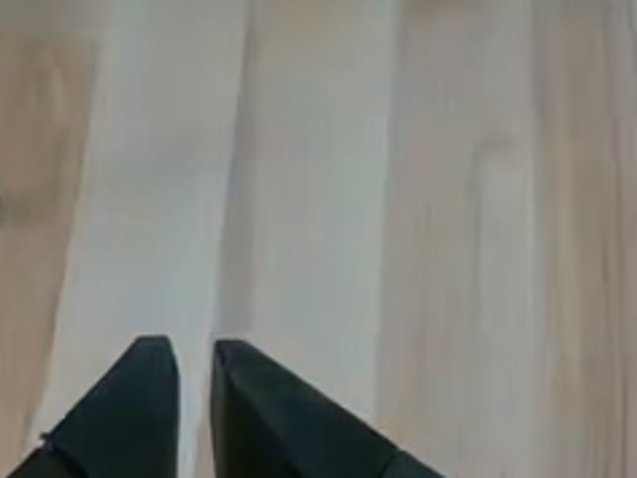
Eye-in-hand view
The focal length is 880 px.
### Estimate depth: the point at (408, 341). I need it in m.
Approx. 0.257 metres.

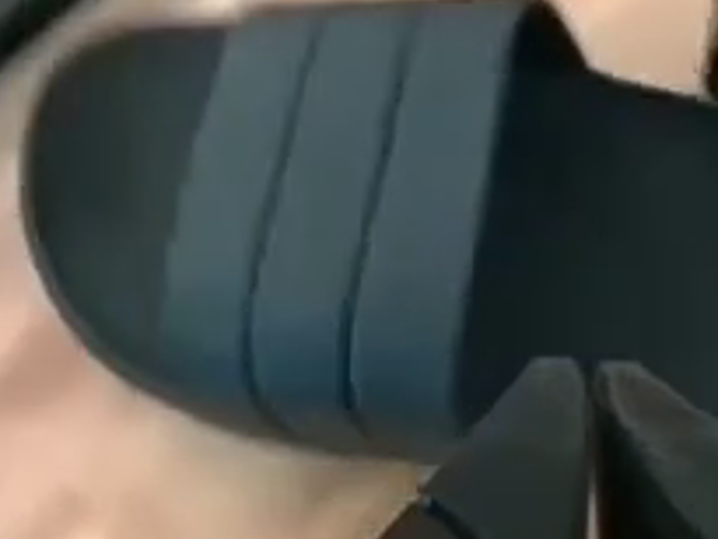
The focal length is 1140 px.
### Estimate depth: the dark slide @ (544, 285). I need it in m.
Approx. 0.229 metres.

